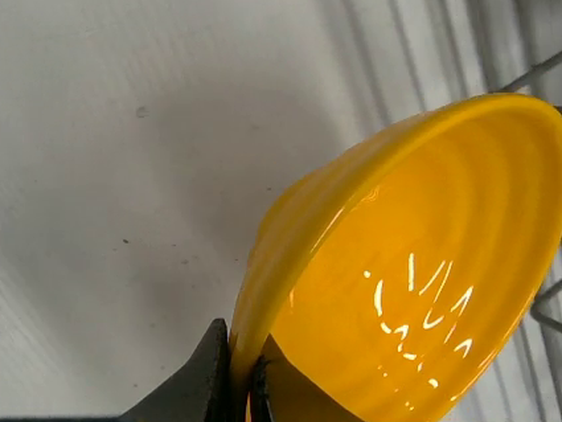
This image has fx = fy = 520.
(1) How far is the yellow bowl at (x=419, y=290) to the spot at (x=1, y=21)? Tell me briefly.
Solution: About 17.5 cm.
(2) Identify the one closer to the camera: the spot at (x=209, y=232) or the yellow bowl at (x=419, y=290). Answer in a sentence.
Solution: It's the yellow bowl at (x=419, y=290).
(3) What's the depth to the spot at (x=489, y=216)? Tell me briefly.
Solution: 18.8 cm, roughly.
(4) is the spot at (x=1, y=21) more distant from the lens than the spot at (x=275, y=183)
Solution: Nope.
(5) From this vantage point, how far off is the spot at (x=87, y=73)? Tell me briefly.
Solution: About 19.2 cm from the camera.
